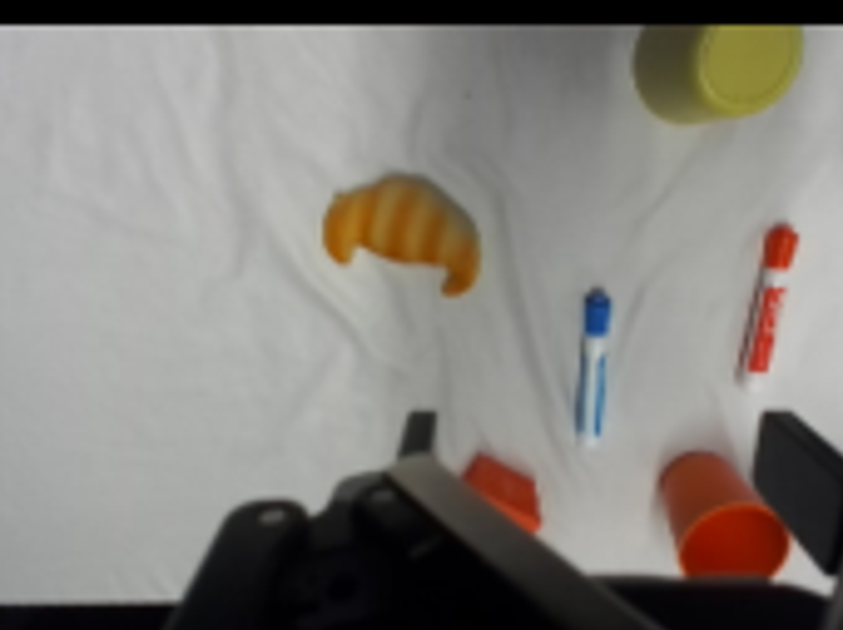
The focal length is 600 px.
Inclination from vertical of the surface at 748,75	89 deg
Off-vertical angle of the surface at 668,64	6 deg
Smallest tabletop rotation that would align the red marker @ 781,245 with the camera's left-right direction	90 deg
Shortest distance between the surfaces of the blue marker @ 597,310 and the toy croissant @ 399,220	0.082 metres
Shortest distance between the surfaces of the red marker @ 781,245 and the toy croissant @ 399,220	0.206 metres
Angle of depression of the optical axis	70 deg
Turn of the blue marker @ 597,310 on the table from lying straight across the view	88 deg
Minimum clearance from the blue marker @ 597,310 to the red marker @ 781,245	0.101 metres
